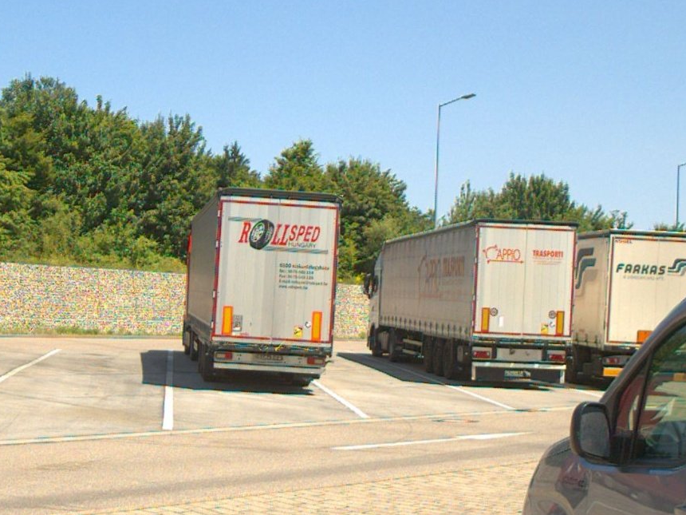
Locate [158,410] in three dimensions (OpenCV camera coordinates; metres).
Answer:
(-3.09, 2.44, 21.37)

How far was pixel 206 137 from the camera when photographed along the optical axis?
2442 inches

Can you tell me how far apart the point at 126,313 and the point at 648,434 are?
49741mm

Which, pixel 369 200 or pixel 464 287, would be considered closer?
pixel 464 287

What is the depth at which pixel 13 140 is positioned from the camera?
54.9m

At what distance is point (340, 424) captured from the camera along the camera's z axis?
2043 centimetres

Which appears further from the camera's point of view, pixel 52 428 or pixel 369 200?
pixel 369 200

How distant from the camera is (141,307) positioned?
178ft

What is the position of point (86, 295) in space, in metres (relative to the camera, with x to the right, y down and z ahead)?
(-10.42, 1.45, 51.75)

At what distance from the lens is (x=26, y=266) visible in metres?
49.6

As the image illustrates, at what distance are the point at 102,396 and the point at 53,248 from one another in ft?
96.5

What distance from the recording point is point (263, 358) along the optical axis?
26898 mm

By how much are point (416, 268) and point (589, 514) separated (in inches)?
1364

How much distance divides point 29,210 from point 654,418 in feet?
170

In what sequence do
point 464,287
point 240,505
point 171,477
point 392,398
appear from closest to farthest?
point 240,505
point 171,477
point 392,398
point 464,287

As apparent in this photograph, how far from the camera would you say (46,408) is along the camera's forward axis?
67.6ft

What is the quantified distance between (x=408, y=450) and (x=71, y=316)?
3679cm

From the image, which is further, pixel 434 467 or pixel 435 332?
pixel 435 332

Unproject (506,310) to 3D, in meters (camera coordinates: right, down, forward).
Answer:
(4.06, 1.26, 32.80)

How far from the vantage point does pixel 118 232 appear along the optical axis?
56.7 m

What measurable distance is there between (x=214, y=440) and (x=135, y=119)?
152 ft

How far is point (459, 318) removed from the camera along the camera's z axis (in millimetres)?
34018

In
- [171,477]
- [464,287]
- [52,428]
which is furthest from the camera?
[464,287]
